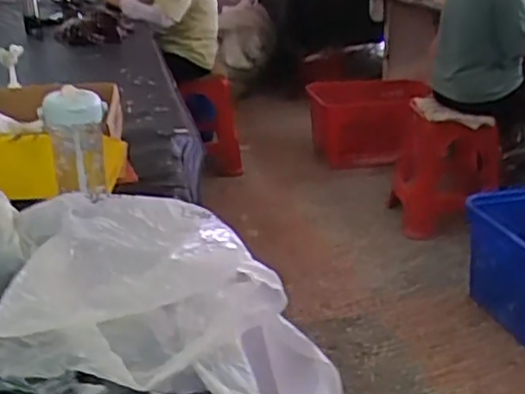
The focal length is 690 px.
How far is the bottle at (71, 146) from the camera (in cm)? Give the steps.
Edge pixels: (71, 84), (71, 192)
True span ≈ 17.8 cm
Apparent span = 192 - 84 = 108 px
Distance from the camera = focal length * true span / apparent span = 690 * 17.8 / 108 = 113.7 cm
